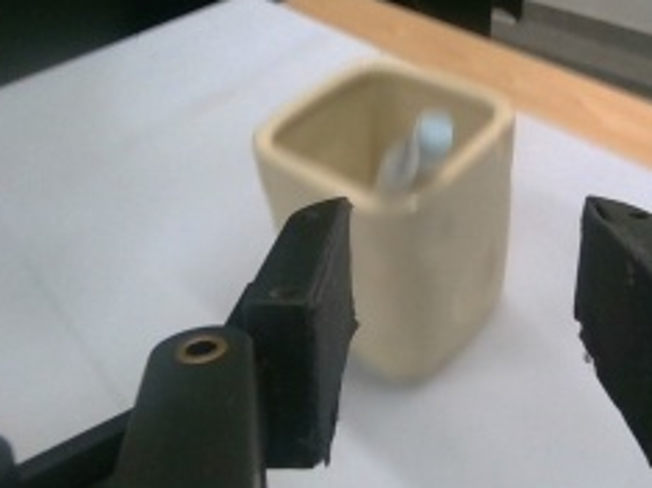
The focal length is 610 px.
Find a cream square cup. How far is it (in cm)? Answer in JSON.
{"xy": [428, 231], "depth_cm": 20.3}
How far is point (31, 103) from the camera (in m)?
0.463
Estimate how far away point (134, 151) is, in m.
0.411
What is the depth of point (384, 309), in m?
0.225
